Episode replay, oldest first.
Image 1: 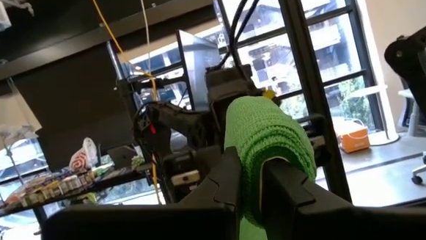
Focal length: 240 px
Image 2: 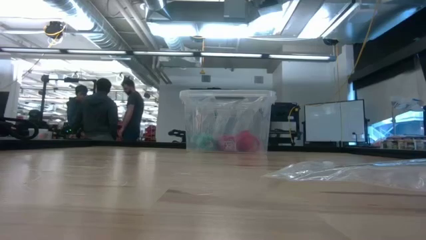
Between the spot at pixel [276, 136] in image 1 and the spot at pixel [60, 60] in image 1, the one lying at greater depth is the spot at pixel [60, 60] in image 1.
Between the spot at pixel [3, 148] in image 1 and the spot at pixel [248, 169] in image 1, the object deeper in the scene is the spot at pixel [3, 148] in image 1.
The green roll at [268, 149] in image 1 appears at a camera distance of 0.09 m.
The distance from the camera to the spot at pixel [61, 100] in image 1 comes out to 3.30 m.
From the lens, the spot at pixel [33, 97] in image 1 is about 3.35 m away.
